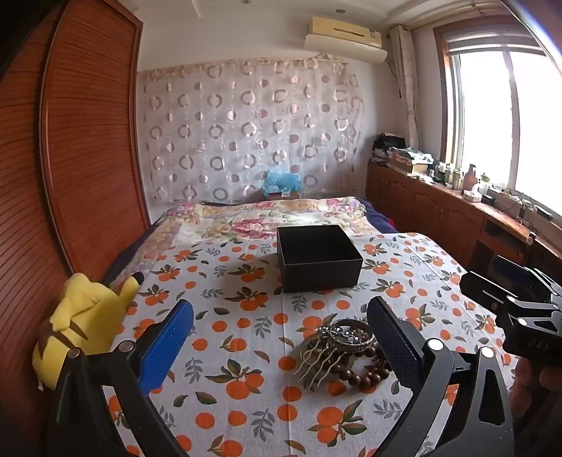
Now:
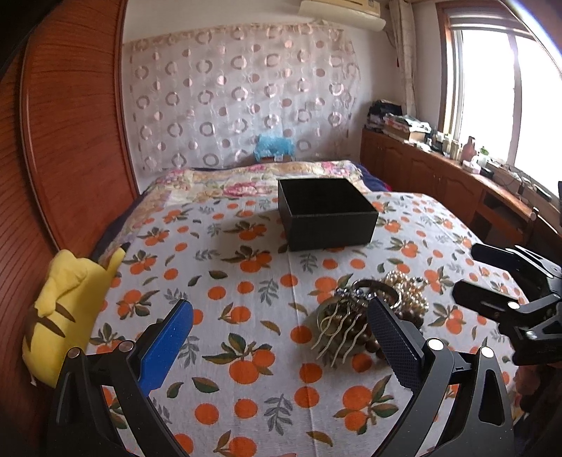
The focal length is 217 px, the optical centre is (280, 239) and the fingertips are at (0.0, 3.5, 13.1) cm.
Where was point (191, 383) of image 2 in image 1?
[194, 396]
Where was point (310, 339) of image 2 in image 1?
[294, 367]
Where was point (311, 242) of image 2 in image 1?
[302, 285]
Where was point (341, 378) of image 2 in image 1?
[317, 400]
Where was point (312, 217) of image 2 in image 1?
[302, 265]
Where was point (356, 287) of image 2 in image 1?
[337, 326]
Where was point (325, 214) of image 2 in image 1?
[314, 262]
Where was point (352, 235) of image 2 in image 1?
[340, 279]
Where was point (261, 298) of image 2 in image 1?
[256, 332]
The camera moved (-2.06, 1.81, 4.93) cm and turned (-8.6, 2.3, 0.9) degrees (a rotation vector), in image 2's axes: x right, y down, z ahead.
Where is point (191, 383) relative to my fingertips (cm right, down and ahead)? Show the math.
Same point in image 1: (194, 396)
Lens distortion: too large to triangulate
Depth ≈ 15.3 cm
Right of the camera ≈ -8.1 cm
Down from the camera ≈ 13.1 cm
Offset = (right, down, depth) - fingertips = (-8.1, 13.1, 15.3) - (0.0, 3.5, 13.1) = (-8.1, 9.6, 2.2) cm
Between the fingers? no
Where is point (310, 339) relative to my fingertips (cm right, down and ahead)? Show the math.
Same point in image 1: (294, 367)
Lens distortion: significant, but it mostly cancels in the depth
Without the rotation = (294, 367) rotated by (8.6, -2.3, -0.9) degrees = (286, 326)
Disparity in x = 286 - 310 = -24 px
Pixels from centre = 286 - 280 = 6 px
Depth = (focal length * move right - pixels from centre * move ahead) / disparity = (217 * (-2.06) - 6 * 4.93) / (-24) = (-447.02 - 29.58) / (-24) = -476.6 / (-24) = 19.9 cm
Right of the camera ≈ 3.0 cm
Down from the camera ≈ 10.1 cm
Offset = (right, down, depth) - fingertips = (3.0, 10.1, 19.9) - (0.0, 3.5, 13.1) = (3.0, 6.6, 6.8) cm
Between the fingers? no
